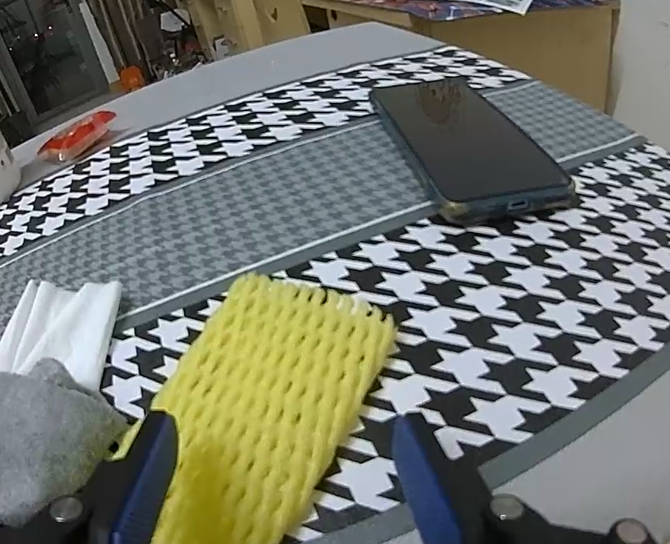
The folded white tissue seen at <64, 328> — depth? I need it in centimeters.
Approximately 17.6 centimetres
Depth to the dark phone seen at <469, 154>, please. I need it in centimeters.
Approximately 23.3 centimetres
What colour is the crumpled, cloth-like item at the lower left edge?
Grey
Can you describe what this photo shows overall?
A gripper reaches over a table with a yellow foam net sleeve between its fingers. A phone lies further back, a white tissue and a grey cloth-like item are on the left, and a small red packet sits near the far edge. Wooden furniture and a cluttered floor area can be seen in the background.
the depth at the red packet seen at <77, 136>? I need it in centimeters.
Approximately 34.5 centimetres
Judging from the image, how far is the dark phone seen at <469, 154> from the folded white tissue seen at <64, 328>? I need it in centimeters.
Approximately 22.0 centimetres
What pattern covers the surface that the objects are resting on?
The surface has a houndstooth pattern with black-and-white and grey bands.
